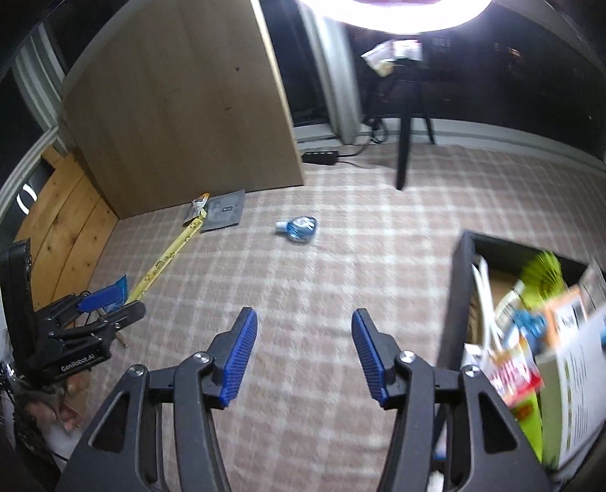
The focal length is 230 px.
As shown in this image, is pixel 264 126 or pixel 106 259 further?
pixel 106 259

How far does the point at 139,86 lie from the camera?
23.7cm

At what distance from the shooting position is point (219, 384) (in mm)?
63

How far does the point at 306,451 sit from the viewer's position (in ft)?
0.534

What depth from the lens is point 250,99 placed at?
0.261m

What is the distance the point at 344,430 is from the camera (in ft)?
0.551

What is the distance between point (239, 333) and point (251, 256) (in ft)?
0.738

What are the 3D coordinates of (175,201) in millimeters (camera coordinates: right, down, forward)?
(-270, -103, 427)

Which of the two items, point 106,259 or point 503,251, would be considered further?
point 106,259

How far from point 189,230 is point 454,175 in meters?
0.443

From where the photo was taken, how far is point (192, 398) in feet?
0.168

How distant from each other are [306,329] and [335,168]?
254 mm

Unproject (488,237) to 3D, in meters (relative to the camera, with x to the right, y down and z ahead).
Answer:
(0.189, -0.015, 0.183)

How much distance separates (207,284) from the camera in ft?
0.984

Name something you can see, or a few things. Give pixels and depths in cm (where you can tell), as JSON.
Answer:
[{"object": "black box", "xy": [464, 272], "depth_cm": 17.6}, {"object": "tripod", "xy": [403, 151], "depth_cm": 27.2}, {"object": "white booklet", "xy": [580, 382]}, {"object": "small blue bottle", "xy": [299, 228], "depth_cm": 29.1}]

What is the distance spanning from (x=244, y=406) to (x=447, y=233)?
0.307 metres

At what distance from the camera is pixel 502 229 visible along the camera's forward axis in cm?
22.6

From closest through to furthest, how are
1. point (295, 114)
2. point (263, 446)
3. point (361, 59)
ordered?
point (263, 446), point (361, 59), point (295, 114)
